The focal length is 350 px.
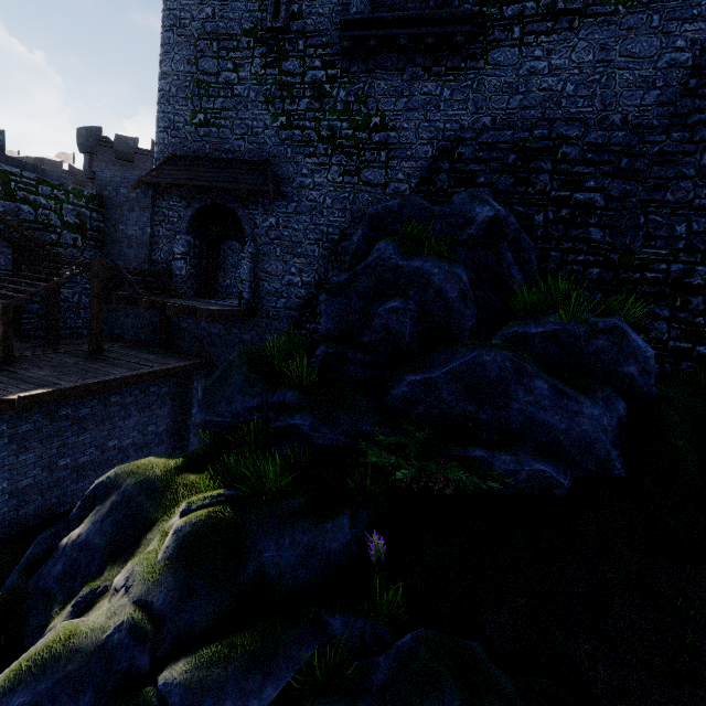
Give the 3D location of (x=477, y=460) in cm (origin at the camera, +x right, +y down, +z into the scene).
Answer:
(227, 196, 645)

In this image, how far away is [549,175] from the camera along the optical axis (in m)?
10.2

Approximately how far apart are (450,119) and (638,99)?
508 centimetres

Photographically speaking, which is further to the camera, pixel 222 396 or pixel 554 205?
pixel 554 205

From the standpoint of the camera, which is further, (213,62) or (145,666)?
(213,62)

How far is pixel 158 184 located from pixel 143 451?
33.7 feet

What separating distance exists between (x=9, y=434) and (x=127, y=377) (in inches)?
113

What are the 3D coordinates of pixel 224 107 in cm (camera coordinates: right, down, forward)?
(-486, -928, 1334)

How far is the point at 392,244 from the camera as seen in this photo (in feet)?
28.4

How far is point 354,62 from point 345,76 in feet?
1.64

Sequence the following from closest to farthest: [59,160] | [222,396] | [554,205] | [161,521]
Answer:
[161,521], [222,396], [554,205], [59,160]

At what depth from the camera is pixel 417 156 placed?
459 inches

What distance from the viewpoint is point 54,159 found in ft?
131

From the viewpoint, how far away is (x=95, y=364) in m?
11.4

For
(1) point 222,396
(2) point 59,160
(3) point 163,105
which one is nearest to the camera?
(1) point 222,396

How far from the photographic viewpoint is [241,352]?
10.2 m

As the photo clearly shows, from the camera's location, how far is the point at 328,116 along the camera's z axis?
1231 cm

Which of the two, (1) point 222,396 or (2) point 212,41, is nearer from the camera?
(1) point 222,396

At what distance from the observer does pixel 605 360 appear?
724 centimetres

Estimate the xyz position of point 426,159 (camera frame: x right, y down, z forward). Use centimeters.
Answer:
(241, -635, 1159)

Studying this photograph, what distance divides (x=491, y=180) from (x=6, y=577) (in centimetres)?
1583

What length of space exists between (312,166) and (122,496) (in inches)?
454

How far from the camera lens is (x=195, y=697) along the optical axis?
4809 millimetres
